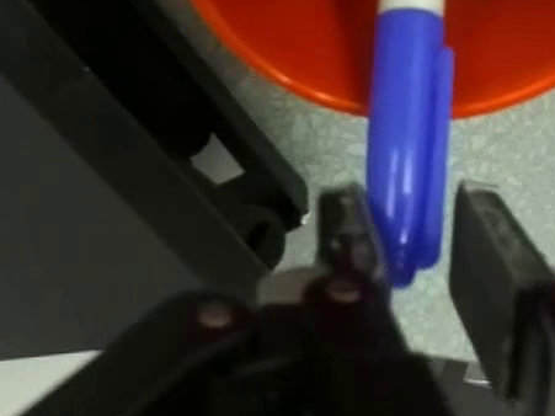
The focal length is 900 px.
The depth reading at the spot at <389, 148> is 164 mm.
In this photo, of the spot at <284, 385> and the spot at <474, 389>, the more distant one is the spot at <474, 389>.
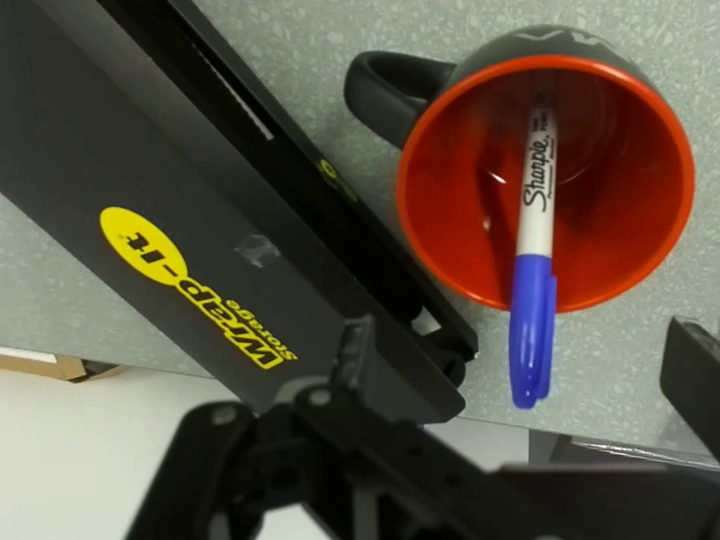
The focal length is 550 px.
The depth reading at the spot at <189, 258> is 273 mm.
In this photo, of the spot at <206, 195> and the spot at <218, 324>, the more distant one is the spot at <218, 324>.
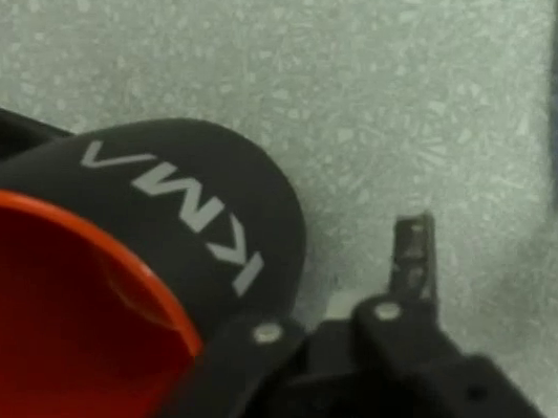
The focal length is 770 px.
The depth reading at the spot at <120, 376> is 241 mm.
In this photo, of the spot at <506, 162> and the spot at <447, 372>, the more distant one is the spot at <506, 162>.
